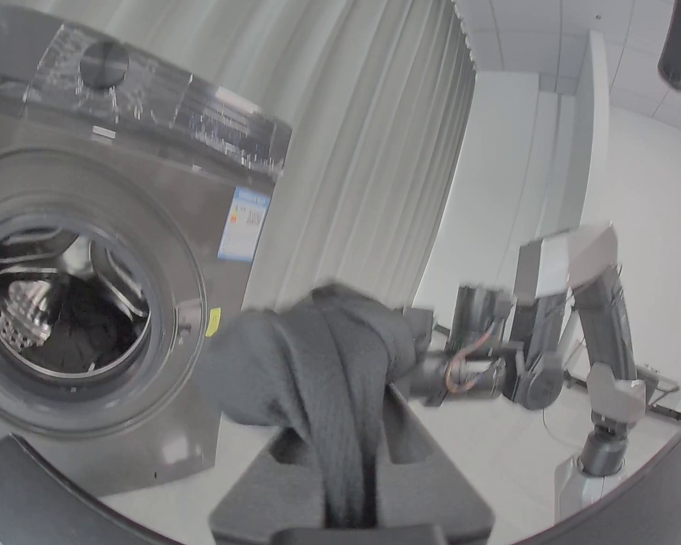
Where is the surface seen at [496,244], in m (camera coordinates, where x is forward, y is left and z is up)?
(2.109, -1.508, 0.239)

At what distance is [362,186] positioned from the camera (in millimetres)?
1216

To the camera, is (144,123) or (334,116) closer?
(144,123)

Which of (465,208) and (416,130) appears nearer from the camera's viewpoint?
(416,130)

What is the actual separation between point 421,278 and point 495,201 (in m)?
1.09

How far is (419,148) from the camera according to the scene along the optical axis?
1513 mm

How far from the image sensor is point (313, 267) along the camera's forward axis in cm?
118.1

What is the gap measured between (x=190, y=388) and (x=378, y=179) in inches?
49.92

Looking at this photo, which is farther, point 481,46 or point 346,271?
point 481,46

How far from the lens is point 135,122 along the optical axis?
19.9 cm

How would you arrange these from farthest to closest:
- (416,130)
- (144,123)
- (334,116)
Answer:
(416,130) > (334,116) > (144,123)

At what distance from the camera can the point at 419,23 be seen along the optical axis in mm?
1016

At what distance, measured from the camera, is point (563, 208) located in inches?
68.73

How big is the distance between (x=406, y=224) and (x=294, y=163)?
1.08 metres

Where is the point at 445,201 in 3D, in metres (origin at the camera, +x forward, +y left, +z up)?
(2.334, -1.083, 0.719)

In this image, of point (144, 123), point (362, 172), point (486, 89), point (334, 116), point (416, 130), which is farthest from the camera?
point (486, 89)

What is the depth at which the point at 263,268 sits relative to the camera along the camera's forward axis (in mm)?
1012

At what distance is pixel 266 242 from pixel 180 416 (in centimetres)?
71.9

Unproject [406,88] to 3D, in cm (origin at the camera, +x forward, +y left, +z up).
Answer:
(117.0, -39.0, 107.0)

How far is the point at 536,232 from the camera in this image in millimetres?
1900

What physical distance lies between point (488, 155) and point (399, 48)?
1.62m

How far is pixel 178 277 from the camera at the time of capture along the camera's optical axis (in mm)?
327

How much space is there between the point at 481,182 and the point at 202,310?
2.61 meters
